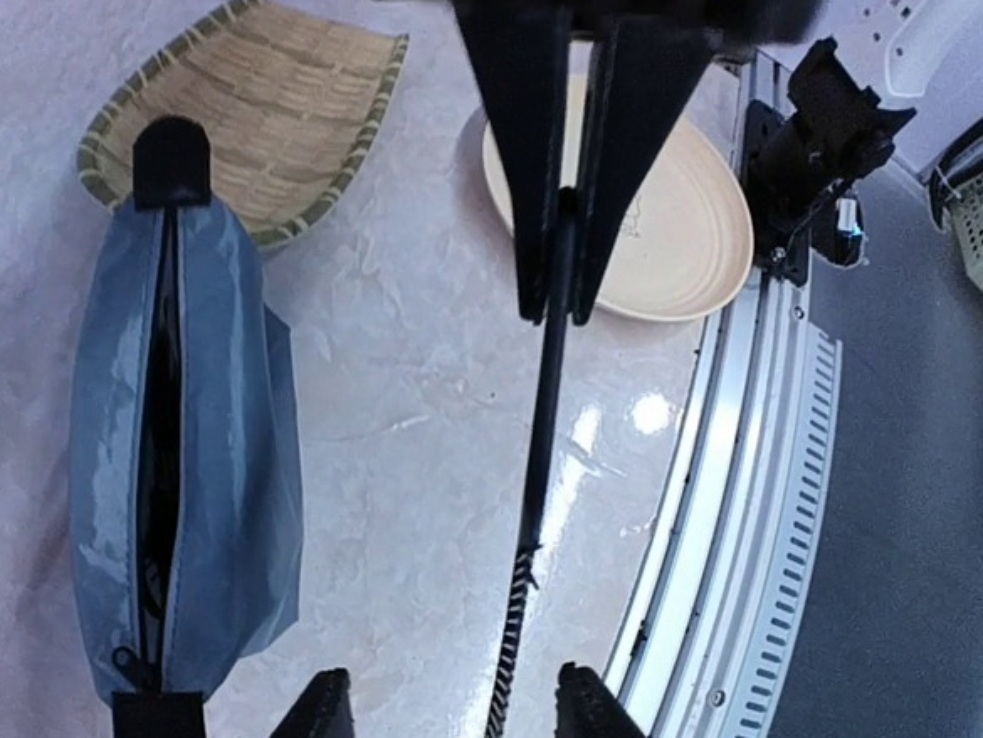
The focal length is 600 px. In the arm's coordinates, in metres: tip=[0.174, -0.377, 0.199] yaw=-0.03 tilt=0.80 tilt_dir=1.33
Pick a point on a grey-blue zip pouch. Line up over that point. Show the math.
Grey-blue zip pouch: at (217, 449)
Going straight down, the gripper lands at: (370, 630)
Gap right in the image ≈ -0.061 m
Gap up in the image ≈ 0.066 m
Image right, in the arm's axes = (cos(yaw), sin(yaw)) = (cos(-0.03), sin(-0.03)) = (1.000, -0.030)
Image up, in the arm's axes = (-sin(yaw), cos(yaw)) = (0.030, 1.000)
Move = gap right × image right + gap up × image up = -0.061 × (1.000, -0.030) + 0.066 × (0.030, 1.000) = (-0.059, 0.068) m
New position = tip + move = (0.174, -0.377) + (-0.059, 0.068) = (0.115, -0.309) m
Length of the move = √((-0.059)² + 0.068²) = 0.090 m
Lined up to begin with (within 0.02 m)? 0.090 ≥ 0.02, so no
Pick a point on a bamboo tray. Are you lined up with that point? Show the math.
Bamboo tray: at (286, 98)
Going straight down, the gripper lands at: (370, 630)
Gap right in the image ≈ -0.067 m
Gap up in the image ≈ 0.314 m
Image right, in the arm's axes = (cos(yaw), sin(yaw)) = (cos(-0.03), sin(-0.03)) = (1.000, -0.030)
Image up, in the arm's axes = (-sin(yaw), cos(yaw)) = (0.030, 1.000)
Move = gap right × image right + gap up × image up = -0.067 × (1.000, -0.030) + 0.314 × (0.030, 1.000) = (-0.058, 0.316) m
New position = tip + move = (0.174, -0.377) + (-0.058, 0.316) = (0.116, -0.061) m
Length of the move = √((-0.058)² + 0.316²) = 0.321 m
Lined up (within 0.02 m)? 0.321 ≥ 0.02, so no
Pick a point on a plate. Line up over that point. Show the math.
Plate: at (672, 216)
Going straight down, the gripper lands at: (370, 630)
Gap right in the image ≈ 0.202 m
Gap up in the image ≈ 0.261 m
Image right, in the arm's axes = (cos(yaw), sin(yaw)) = (cos(-0.03), sin(-0.03)) = (1.000, -0.030)
Image up, in the arm's axes = (-sin(yaw), cos(yaw)) = (0.030, 1.000)
Move = gap right × image right + gap up × image up = 0.202 × (1.000, -0.030) + 0.261 × (0.030, 1.000) = (0.210, 0.255) m
New position = tip + move = (0.174, -0.377) + (0.210, 0.255) = (0.384, -0.122) m
Length of the move = √(0.210² + 0.255²) = 0.330 m
Lined up to begin with (within 0.02 m)? 0.330 ≥ 0.02, so no
